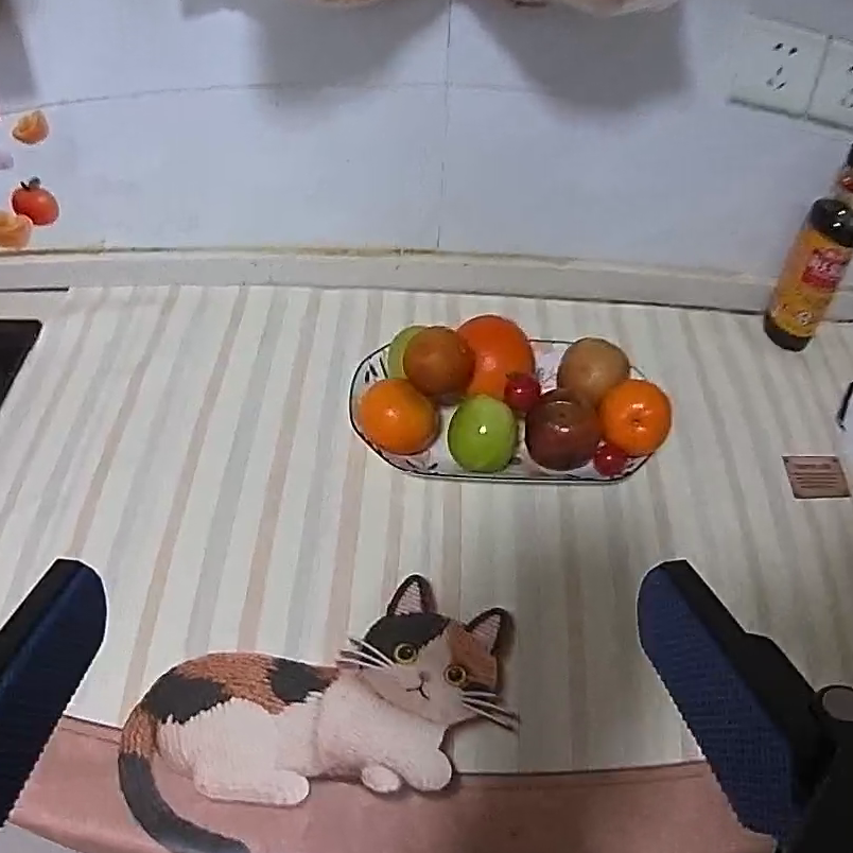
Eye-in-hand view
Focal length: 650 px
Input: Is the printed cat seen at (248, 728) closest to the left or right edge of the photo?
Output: left
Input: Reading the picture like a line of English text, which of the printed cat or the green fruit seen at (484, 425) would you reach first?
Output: the printed cat
